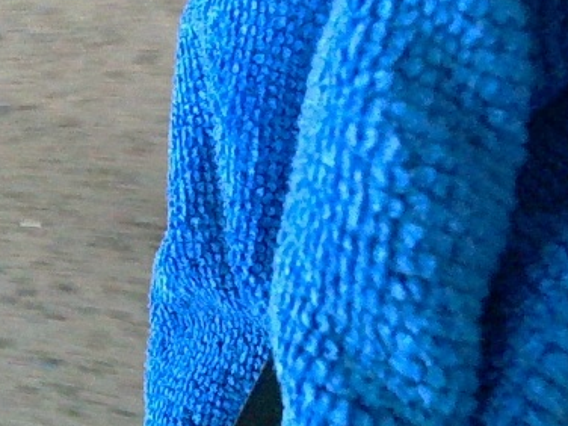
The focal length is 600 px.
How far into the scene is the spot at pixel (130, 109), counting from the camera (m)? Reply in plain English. In this image, the depth of the spot at pixel (130, 109) is roughly 0.15 m.
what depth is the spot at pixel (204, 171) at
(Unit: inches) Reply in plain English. The spot at pixel (204, 171) sits 4 in from the camera.
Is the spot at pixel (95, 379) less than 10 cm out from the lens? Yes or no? No.
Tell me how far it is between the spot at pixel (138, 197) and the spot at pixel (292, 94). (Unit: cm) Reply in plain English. A straight line from the spot at pixel (138, 197) to the spot at pixel (292, 94) would be 8 cm long.
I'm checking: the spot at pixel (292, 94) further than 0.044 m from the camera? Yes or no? Yes.
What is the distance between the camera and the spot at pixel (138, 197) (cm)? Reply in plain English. From where the picture was taken, the spot at pixel (138, 197) is about 15 cm away.
